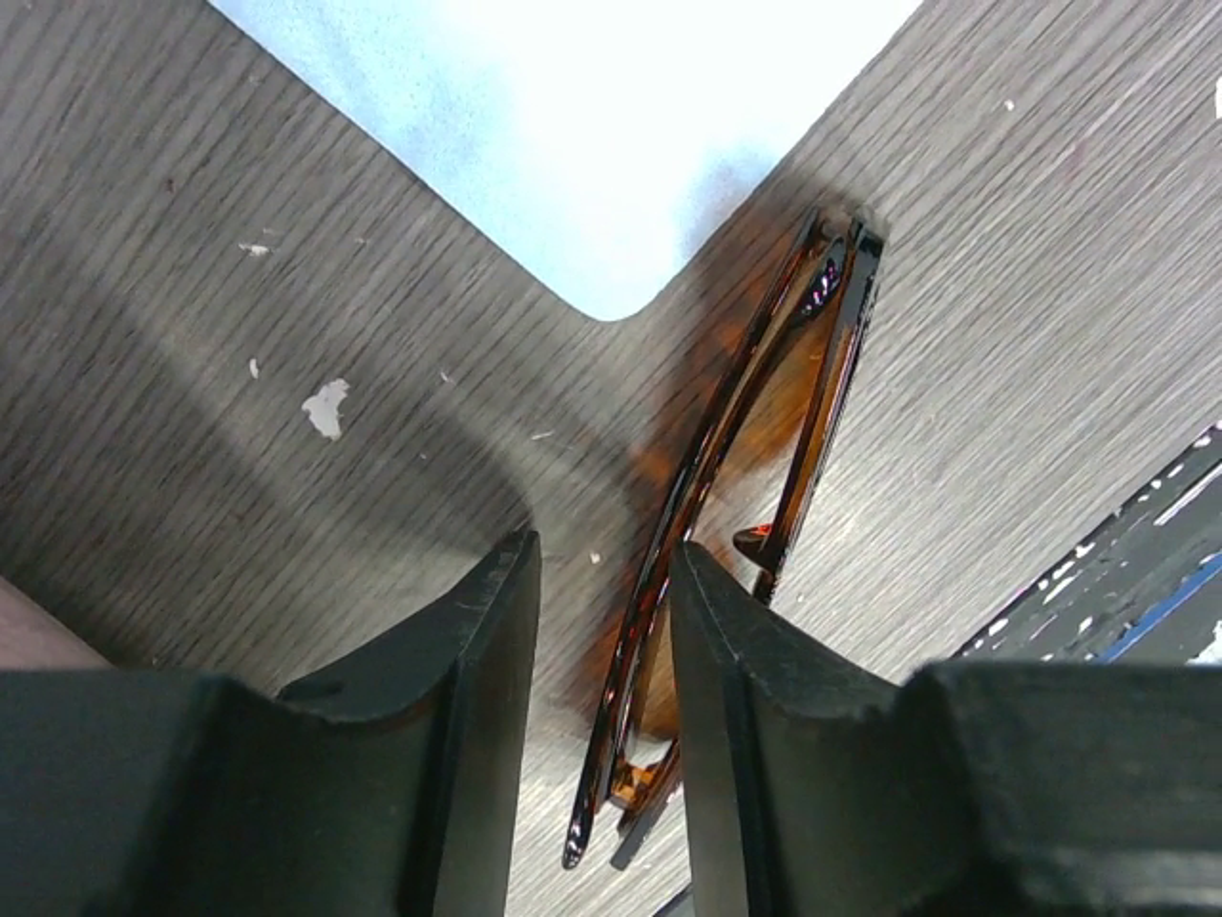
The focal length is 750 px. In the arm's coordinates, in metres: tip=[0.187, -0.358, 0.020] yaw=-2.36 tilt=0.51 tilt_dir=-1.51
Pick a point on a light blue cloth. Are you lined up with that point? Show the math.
Light blue cloth: pixel (596, 134)
Spot straight below the gripper: (591, 531)
Offset right in the picture ≈ 0.000 m
Offset up in the picture ≈ 0.076 m
Picture right, in the arm's axes = (cos(yaw), sin(yaw)) = (cos(-2.36), sin(-2.36)) = (-0.710, -0.704)
Picture up, in the arm's axes = (-sin(yaw), cos(yaw)) = (0.704, -0.710)
Move = offset right * picture right + offset up * picture up = 0.000 * (-0.710, -0.704) + 0.076 * (0.704, -0.710) = (0.054, -0.054) m
New position = tip + move = (0.187, -0.358) + (0.054, -0.054) = (0.241, -0.412) m
Length of the move = sqrt(0.054^2 + (-0.054)^2) = 0.076 m
Lined up (within 0.02 m)? 0.076 >= 0.02, so no
